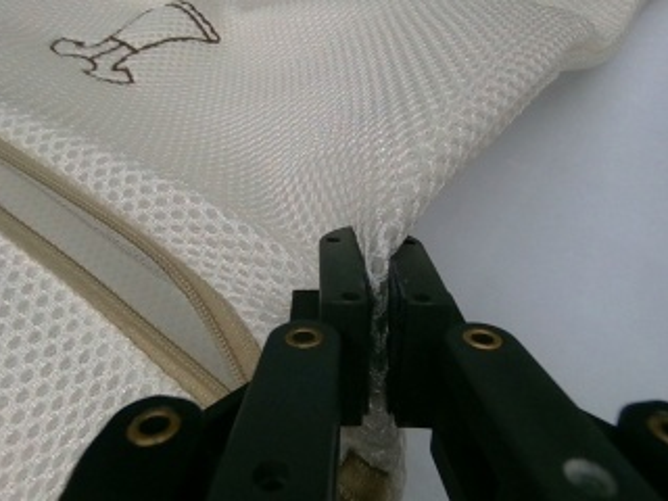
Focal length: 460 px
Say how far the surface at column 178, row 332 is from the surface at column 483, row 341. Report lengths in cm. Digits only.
8

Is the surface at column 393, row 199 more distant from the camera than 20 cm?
no

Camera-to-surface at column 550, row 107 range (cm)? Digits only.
23

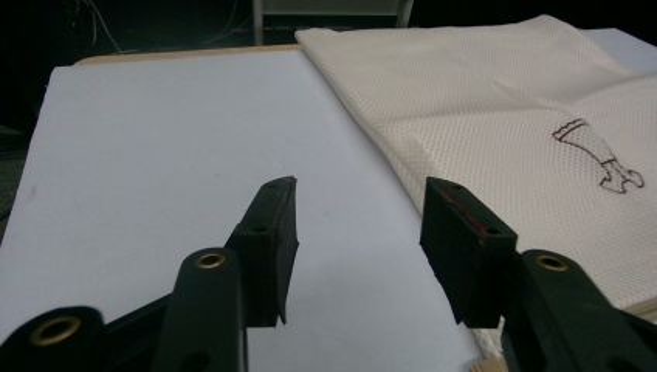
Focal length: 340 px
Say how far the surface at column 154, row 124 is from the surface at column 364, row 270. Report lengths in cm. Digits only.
20

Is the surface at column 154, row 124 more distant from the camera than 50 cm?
no

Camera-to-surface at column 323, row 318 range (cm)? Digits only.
17

